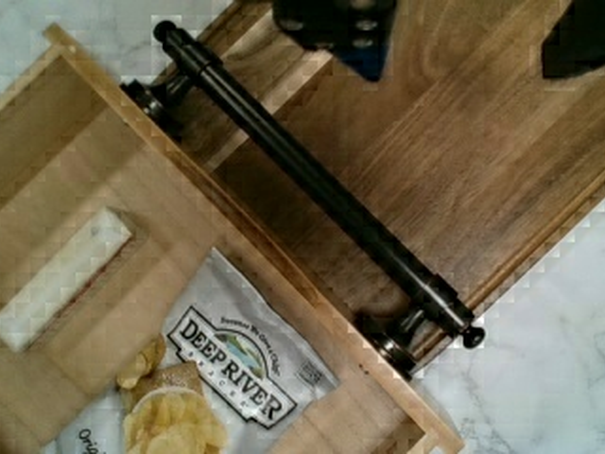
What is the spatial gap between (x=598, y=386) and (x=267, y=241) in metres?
0.271

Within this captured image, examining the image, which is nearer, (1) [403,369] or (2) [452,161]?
(1) [403,369]

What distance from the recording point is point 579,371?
42.4 centimetres

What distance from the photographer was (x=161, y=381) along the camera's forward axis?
1.325ft

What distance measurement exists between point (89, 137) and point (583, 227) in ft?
1.260

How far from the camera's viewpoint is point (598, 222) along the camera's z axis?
432mm

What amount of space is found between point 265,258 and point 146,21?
25.3 cm

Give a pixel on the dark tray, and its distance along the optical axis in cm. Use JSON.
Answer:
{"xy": [507, 161], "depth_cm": 43.2}

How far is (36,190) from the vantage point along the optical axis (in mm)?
463

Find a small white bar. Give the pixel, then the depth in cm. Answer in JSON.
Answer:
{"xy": [59, 279], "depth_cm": 41.7}

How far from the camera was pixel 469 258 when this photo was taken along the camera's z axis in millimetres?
430

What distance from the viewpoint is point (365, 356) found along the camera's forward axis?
1.115ft

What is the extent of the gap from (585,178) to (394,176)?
14.2cm

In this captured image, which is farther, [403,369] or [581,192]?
[581,192]

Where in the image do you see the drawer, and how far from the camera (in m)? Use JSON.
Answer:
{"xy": [44, 190], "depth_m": 0.462}

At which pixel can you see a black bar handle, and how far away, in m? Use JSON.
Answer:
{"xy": [318, 193], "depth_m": 0.381}

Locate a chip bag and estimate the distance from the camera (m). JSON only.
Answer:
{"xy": [231, 366], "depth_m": 0.399}

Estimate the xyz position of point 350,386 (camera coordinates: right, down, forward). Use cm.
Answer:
(3.5, 11.5, 42.1)

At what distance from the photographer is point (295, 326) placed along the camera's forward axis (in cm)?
42.7

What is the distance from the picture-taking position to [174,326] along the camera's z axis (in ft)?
1.367

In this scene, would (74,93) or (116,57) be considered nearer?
(74,93)

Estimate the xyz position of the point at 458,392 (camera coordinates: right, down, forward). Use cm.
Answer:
(11.8, 12.5, 43.6)
